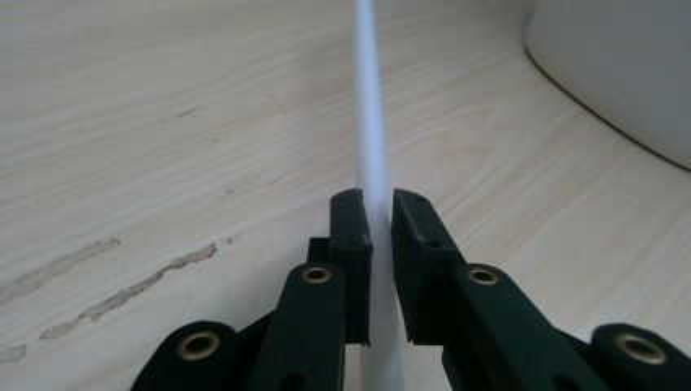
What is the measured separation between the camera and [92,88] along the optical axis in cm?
18.9

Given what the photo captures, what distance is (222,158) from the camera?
16.9cm

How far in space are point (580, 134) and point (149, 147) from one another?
241mm

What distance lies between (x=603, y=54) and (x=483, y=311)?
223 mm

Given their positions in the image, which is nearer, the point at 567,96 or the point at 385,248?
the point at 385,248

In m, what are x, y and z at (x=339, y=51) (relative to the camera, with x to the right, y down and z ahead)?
(-0.003, -0.096, 0.236)

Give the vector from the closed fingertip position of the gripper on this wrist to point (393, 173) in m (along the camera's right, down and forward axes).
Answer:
(0.014, -0.017, 0.064)

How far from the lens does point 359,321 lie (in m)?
0.079

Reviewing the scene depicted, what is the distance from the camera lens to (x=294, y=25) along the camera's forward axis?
24.9 centimetres

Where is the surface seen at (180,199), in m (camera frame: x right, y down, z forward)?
(-0.071, 0.002, 0.154)

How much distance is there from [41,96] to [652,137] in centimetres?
33.7

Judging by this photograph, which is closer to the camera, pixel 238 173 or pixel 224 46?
pixel 238 173

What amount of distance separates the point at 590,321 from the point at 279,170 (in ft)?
0.484

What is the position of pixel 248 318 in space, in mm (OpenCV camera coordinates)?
(-34, 45, 127)

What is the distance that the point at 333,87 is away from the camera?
0.212m

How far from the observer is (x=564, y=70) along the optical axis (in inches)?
9.08

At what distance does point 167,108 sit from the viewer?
7.31 inches

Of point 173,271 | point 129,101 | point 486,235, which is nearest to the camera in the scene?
point 173,271

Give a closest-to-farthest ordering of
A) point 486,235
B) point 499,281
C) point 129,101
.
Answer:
point 499,281 → point 486,235 → point 129,101

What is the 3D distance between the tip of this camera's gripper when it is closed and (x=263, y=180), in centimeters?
7.2

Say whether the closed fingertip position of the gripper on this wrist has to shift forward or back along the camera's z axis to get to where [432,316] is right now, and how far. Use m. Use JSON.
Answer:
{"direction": "back", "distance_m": 0.037}

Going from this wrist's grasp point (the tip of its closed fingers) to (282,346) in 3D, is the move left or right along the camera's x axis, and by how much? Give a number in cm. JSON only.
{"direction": "left", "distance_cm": 2.0}

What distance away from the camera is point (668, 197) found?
188 millimetres

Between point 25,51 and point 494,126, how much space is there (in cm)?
27.5

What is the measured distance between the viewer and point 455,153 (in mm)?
189

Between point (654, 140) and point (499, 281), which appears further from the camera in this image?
point (654, 140)

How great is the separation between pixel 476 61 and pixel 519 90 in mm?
37
